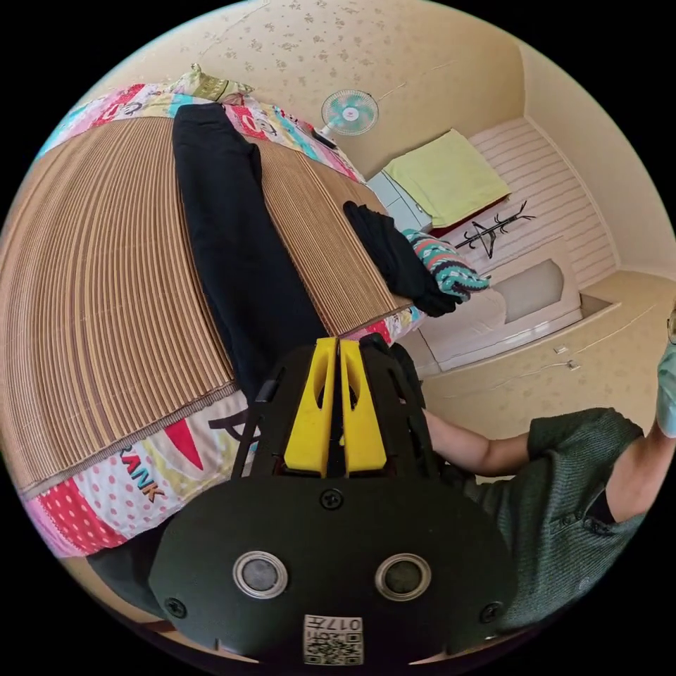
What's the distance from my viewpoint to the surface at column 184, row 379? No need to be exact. 19cm
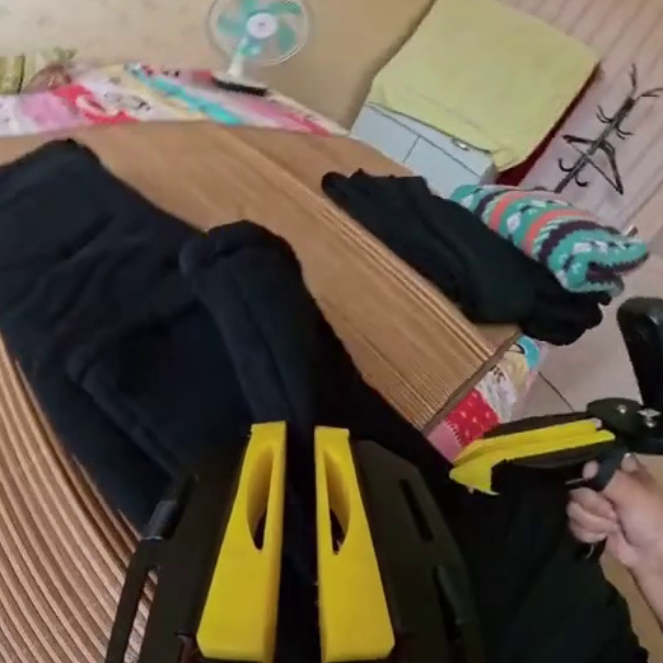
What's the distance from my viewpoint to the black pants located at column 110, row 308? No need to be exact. 24cm
